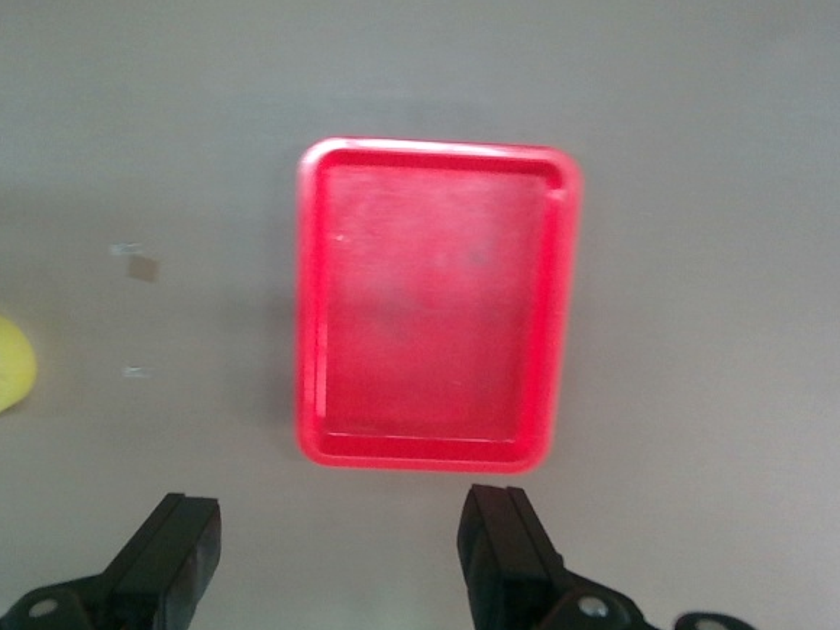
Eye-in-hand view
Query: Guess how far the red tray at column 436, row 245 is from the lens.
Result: About 56.6 centimetres
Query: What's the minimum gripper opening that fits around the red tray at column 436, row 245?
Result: About 26.3 centimetres
